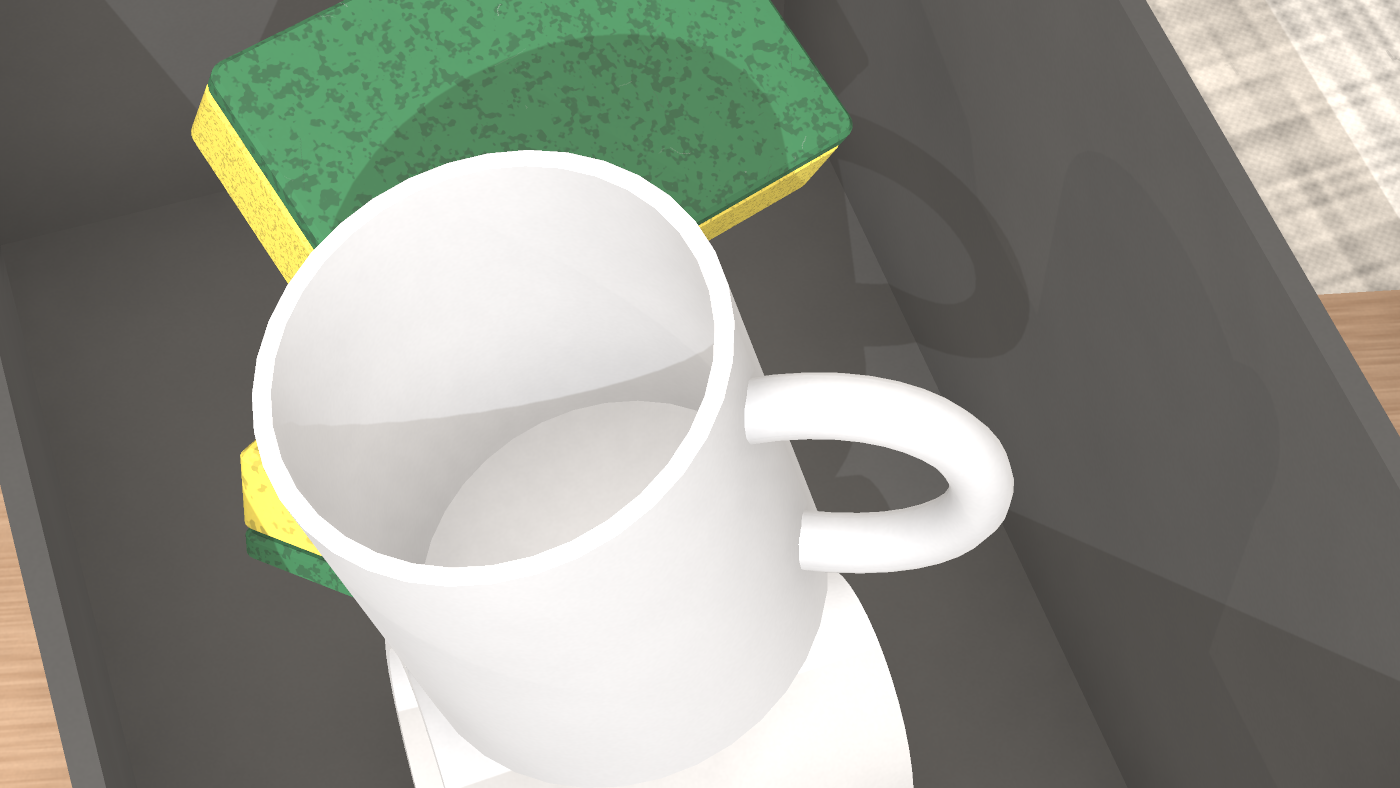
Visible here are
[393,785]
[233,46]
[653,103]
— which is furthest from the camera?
[233,46]

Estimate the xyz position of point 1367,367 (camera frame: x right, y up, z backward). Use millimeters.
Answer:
(152, 6, -636)

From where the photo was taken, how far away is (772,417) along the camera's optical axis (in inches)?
16.26

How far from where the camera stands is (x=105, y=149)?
2.063 ft

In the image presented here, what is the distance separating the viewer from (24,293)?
2.083ft

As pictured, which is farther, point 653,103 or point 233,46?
point 233,46

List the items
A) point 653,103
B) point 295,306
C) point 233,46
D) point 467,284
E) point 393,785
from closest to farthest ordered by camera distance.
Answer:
1. point 295,306
2. point 467,284
3. point 653,103
4. point 393,785
5. point 233,46

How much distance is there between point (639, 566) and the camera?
1.332 feet

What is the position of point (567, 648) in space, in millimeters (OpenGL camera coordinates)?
(-20, -38, -418)

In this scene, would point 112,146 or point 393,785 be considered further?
point 112,146

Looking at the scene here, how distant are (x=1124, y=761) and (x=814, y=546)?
14.3 centimetres

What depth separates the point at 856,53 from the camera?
0.62m

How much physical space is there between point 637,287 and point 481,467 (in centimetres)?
5.7

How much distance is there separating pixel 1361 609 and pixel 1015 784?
0.478 feet

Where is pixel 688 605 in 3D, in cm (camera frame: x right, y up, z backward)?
(-0.2, -3.2, -42.3)

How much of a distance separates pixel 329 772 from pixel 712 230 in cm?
13.6

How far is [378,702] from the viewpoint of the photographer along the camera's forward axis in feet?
1.89

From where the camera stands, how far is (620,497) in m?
0.49

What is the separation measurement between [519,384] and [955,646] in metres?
0.14

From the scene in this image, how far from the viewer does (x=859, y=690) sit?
0.51m

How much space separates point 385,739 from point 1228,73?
27.1cm

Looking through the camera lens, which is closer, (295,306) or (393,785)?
(295,306)

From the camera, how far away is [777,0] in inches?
26.17
